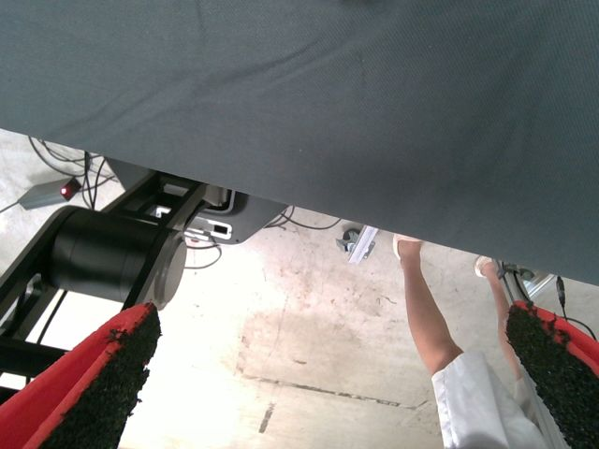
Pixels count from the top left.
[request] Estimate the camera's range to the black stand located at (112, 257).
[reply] around 0.49m
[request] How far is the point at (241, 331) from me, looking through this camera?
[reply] around 2.13m
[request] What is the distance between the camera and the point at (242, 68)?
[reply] around 0.18m
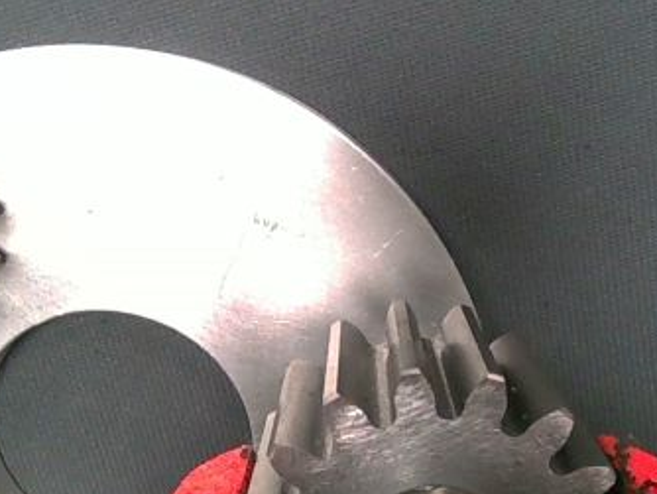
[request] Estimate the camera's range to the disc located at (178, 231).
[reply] around 0.12m
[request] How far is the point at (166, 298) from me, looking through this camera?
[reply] around 0.13m
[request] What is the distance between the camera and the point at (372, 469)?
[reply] around 0.08m
